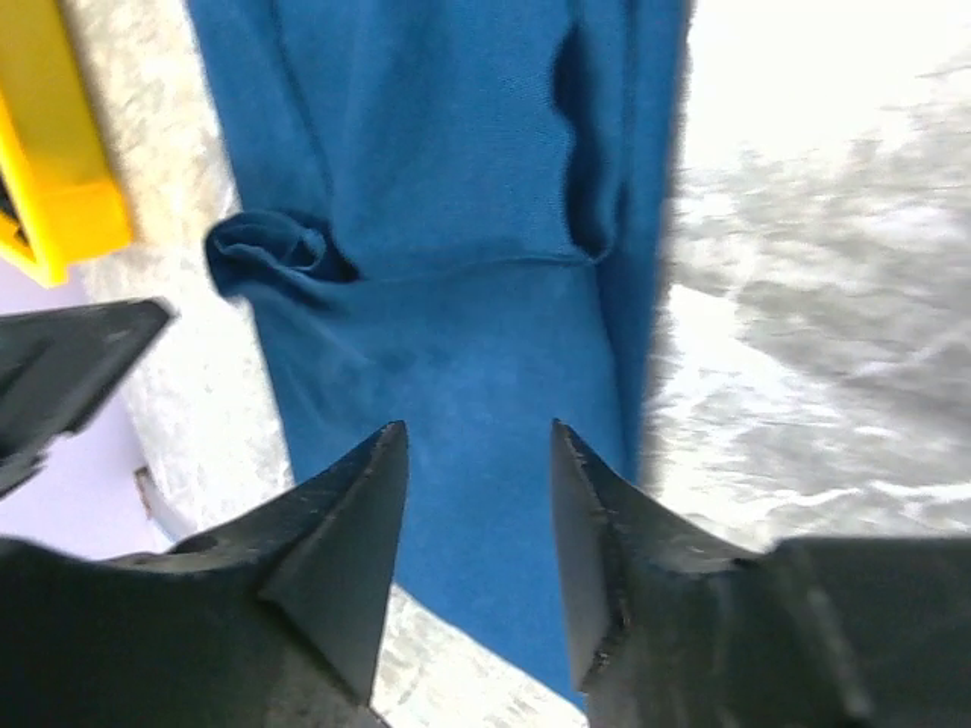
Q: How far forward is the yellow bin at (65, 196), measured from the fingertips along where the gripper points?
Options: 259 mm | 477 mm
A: 259 mm
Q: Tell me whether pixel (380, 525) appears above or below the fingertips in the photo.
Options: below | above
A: below
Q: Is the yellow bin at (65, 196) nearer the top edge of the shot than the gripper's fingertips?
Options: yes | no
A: yes
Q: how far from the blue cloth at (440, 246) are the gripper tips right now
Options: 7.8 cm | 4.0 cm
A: 7.8 cm
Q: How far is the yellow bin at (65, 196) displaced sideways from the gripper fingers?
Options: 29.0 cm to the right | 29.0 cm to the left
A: 29.0 cm to the left
